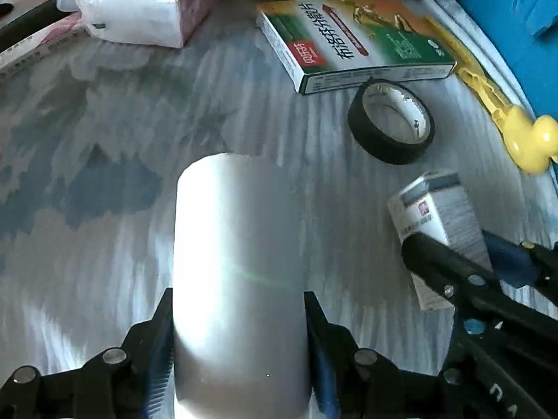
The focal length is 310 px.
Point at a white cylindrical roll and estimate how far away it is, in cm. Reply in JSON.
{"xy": [241, 399], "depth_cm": 7.3}
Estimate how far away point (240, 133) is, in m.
0.16
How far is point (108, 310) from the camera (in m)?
0.12
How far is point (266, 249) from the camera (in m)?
0.10
